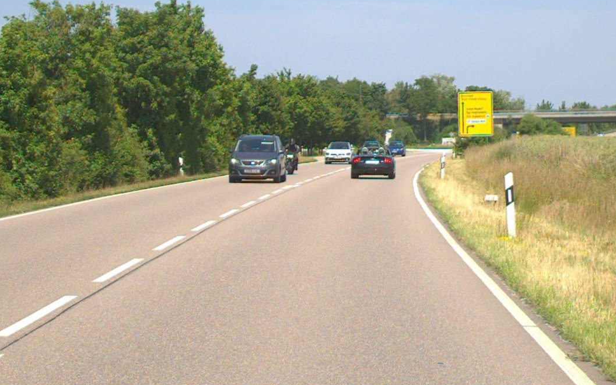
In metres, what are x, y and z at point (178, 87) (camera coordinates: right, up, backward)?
(-5.10, 4.10, -79.00)

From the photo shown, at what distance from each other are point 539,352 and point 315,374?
7.39ft

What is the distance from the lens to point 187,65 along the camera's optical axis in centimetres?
7924

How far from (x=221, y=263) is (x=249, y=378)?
11.1 metres

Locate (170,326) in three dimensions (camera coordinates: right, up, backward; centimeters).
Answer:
(-111, -107, -1612)

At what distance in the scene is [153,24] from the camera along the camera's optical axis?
260 ft

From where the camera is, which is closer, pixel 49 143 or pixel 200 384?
pixel 200 384

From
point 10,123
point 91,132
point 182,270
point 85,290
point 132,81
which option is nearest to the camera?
point 85,290

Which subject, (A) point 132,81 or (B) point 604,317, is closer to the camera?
(B) point 604,317

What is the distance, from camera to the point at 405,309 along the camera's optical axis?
1778 cm

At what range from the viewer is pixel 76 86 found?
56.0 metres

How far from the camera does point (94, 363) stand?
530 inches

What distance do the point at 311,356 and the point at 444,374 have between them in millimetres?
1316

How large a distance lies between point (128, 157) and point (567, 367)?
2077 inches

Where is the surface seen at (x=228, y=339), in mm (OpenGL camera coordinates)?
(-598, -1095, -15013)

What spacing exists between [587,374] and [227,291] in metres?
7.05

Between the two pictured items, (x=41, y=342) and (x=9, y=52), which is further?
(x=9, y=52)

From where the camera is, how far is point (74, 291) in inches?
765

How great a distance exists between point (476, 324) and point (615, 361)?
3.20 m

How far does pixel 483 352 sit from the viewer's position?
14.3 metres

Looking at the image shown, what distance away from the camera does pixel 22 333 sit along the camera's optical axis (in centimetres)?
1533

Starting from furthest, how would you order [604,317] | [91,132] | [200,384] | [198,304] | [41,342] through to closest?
[91,132] → [198,304] → [604,317] → [41,342] → [200,384]

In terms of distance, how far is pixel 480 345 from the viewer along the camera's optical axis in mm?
14865
